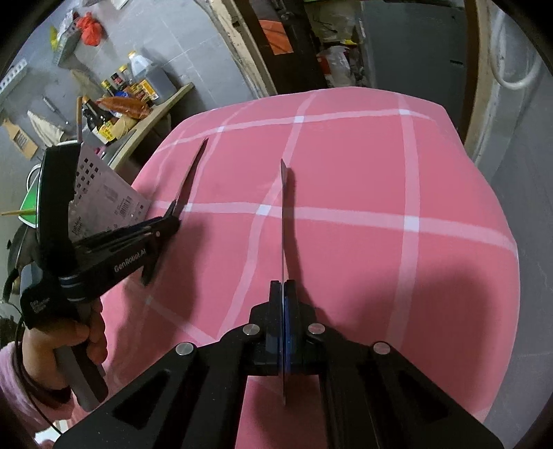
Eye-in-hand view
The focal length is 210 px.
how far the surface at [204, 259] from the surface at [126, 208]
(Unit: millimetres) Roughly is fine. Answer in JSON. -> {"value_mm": 145}
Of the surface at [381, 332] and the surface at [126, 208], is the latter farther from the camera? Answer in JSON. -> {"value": true}
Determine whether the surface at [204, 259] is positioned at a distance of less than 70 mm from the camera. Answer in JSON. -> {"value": false}
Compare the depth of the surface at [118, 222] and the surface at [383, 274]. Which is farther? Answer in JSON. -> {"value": "surface at [118, 222]"}
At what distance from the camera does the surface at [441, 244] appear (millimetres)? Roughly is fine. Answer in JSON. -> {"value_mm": 95}
